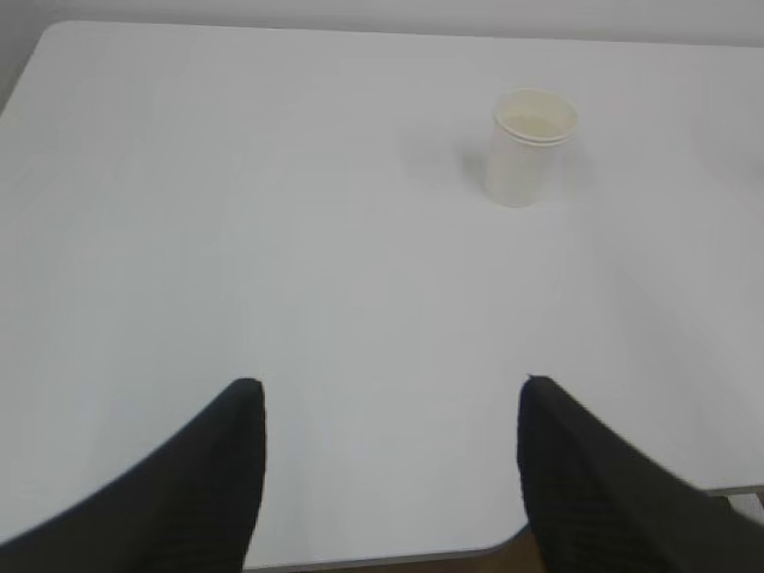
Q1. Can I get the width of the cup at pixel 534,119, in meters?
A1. approx. 0.06 meters

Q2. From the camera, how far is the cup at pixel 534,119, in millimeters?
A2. approx. 524 millimeters

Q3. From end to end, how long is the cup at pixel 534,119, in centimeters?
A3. approx. 10 centimeters

